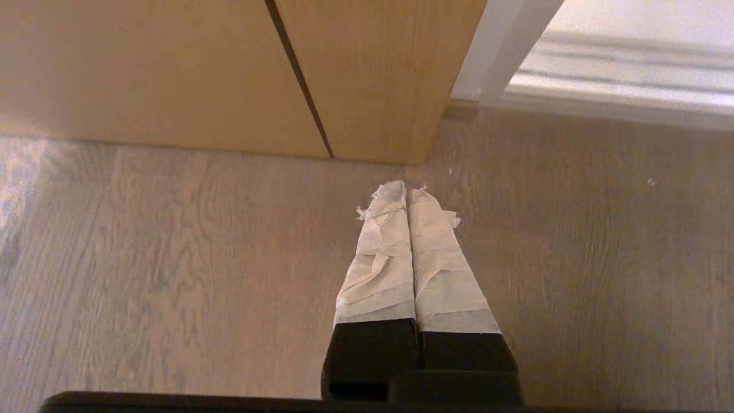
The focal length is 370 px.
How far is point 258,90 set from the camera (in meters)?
0.41

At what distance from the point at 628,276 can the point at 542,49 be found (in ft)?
1.33

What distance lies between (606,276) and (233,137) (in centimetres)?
64.8

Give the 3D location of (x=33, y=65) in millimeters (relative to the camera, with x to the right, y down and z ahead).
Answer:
(-358, -156, 396)

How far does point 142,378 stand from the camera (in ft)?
2.00

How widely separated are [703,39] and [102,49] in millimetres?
844

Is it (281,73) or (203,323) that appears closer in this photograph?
(281,73)

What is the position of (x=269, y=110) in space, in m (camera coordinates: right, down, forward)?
(-0.122, -0.125, 0.462)

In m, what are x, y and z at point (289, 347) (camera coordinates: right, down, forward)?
(-0.130, 0.224, 0.612)

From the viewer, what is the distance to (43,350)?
621 millimetres

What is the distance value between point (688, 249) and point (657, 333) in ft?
0.50

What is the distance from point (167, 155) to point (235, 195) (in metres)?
0.15

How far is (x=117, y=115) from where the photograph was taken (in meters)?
0.53

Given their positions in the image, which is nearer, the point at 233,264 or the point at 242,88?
the point at 242,88

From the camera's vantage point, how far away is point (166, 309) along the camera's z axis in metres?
0.63

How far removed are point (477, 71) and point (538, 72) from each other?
5.36 inches

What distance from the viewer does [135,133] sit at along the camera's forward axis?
1.947 ft

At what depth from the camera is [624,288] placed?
616 mm

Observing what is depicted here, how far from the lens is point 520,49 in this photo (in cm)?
49.9

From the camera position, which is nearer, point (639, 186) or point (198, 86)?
point (198, 86)

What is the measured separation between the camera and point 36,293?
2.089ft
